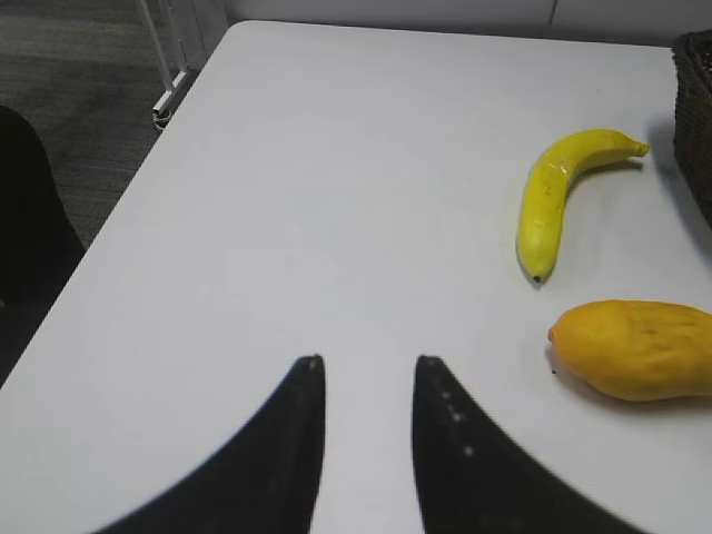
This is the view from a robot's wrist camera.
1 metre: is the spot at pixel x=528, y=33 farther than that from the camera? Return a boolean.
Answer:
false
